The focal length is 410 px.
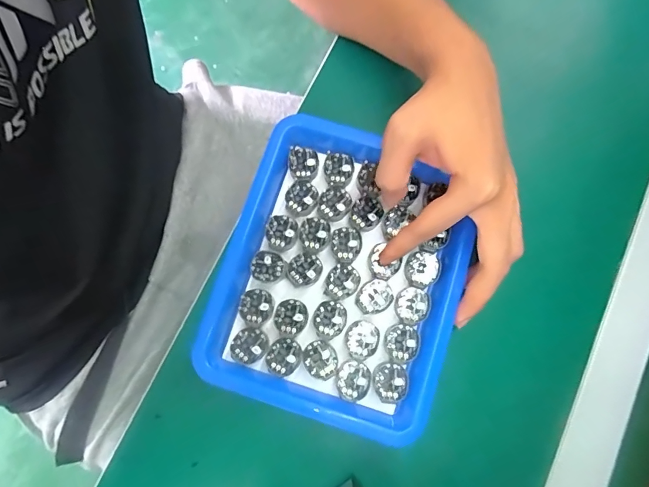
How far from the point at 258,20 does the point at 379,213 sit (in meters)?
1.219

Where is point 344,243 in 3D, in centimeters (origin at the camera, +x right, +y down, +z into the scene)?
(1.5, 0.0, 32.4)

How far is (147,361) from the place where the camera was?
1.374 feet

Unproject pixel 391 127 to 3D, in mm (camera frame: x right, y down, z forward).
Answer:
(42, -73, 259)

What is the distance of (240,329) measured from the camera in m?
0.311

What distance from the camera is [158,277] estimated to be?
41.6 centimetres

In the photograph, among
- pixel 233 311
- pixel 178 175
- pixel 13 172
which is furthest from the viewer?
pixel 178 175

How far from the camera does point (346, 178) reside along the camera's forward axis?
334mm

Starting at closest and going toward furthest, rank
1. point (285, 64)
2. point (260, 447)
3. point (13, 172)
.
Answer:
point (13, 172)
point (260, 447)
point (285, 64)

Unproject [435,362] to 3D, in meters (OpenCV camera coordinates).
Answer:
(0.080, 0.086, 0.298)

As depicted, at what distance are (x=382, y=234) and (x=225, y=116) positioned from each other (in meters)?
0.238

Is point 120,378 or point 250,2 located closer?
point 120,378

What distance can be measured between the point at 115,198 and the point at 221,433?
0.789 ft

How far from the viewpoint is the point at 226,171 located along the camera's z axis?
454 mm

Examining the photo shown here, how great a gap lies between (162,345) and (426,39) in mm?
373

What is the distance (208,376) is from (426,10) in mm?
306

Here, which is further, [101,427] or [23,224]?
[101,427]

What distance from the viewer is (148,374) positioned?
0.417 m

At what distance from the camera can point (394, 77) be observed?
1.203ft

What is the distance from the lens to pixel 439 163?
26.5 cm

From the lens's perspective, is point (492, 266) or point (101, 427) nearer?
point (492, 266)

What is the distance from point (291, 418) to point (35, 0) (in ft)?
1.186

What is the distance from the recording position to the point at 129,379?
0.416m
